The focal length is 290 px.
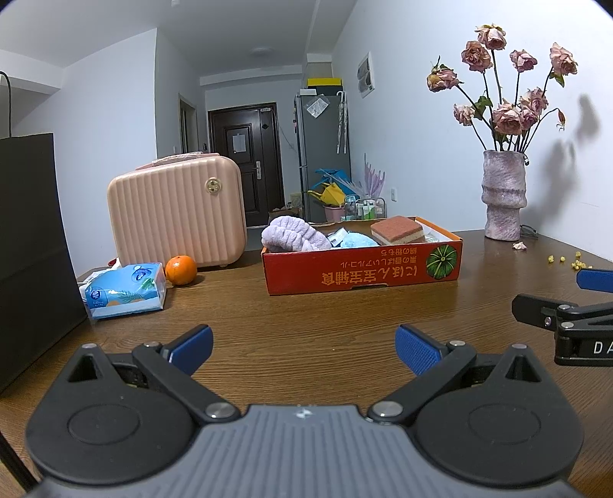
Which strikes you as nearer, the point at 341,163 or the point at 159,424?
the point at 159,424

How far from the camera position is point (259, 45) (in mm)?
3076

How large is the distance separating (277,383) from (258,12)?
3326mm

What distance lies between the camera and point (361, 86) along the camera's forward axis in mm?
2265

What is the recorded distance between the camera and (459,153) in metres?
1.12

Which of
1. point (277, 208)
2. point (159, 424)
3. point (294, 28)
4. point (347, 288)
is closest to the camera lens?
point (159, 424)

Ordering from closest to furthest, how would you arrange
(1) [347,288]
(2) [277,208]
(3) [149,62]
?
(1) [347,288] → (3) [149,62] → (2) [277,208]

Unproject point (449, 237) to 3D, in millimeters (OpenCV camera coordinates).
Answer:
(262, -34, 474)

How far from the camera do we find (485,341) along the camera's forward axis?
278 mm

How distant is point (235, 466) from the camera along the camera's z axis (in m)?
0.04

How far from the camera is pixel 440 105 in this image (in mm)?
1182

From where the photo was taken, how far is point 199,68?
11.592ft

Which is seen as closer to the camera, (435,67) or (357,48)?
(435,67)

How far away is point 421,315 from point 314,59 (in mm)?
4023

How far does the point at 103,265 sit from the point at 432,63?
11.449 feet

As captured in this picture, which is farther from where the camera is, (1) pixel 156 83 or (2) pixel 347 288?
(1) pixel 156 83

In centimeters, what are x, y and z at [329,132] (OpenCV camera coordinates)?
(27.5, -138.6, 300.1)

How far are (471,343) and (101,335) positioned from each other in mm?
508

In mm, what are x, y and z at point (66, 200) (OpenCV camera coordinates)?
(-2719, -632, 2369)

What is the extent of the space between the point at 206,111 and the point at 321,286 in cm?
491.8

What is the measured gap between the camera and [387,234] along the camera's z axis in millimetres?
502

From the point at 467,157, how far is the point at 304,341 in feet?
3.83

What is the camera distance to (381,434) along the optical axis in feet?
0.17
